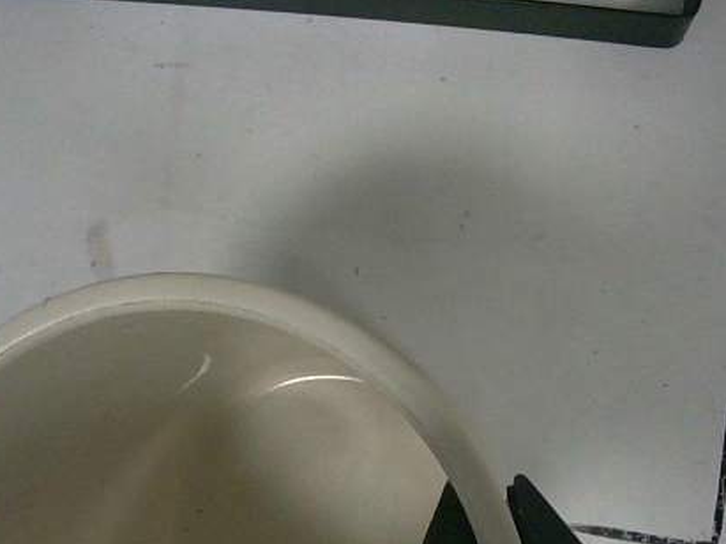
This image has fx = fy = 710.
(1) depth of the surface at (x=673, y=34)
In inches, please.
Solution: ~6.8 inches.
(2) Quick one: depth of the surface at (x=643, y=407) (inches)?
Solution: ~6.3 inches.
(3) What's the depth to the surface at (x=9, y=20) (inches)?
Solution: ~8.2 inches.
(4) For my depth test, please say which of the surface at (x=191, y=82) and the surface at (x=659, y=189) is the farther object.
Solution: The surface at (x=191, y=82).
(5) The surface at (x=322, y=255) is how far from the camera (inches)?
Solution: ~7.1 inches.
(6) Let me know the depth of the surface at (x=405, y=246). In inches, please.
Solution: ~7.0 inches.
